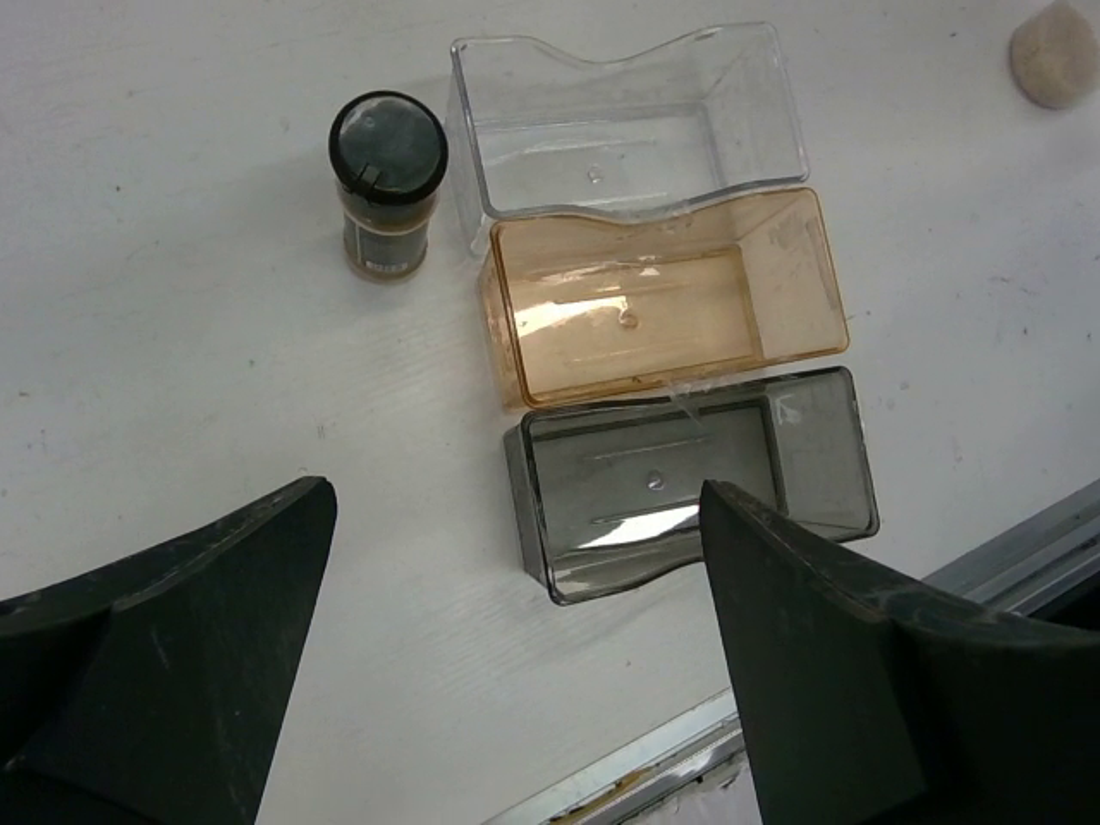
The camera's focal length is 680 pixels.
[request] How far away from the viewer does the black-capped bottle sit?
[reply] 23.7cm
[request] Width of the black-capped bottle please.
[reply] 3.5cm
